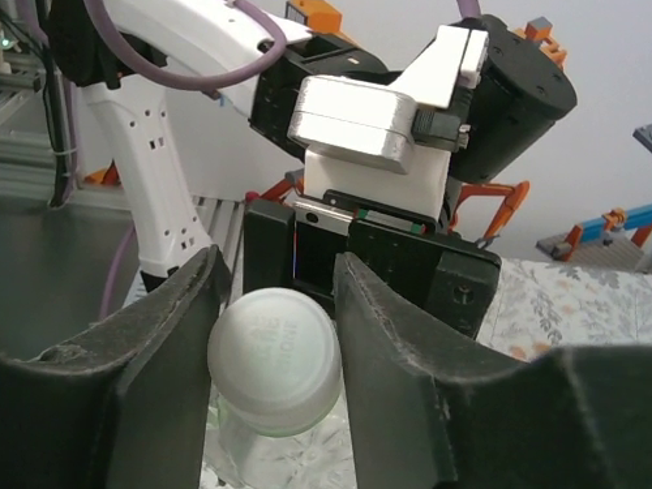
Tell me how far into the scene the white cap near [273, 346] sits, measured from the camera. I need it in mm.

The white cap near [273, 346] sits about 119 millimeters away.

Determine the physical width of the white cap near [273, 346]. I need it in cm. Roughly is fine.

Just about 3 centimeters.

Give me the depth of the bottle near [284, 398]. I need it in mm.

Around 113 millimeters.

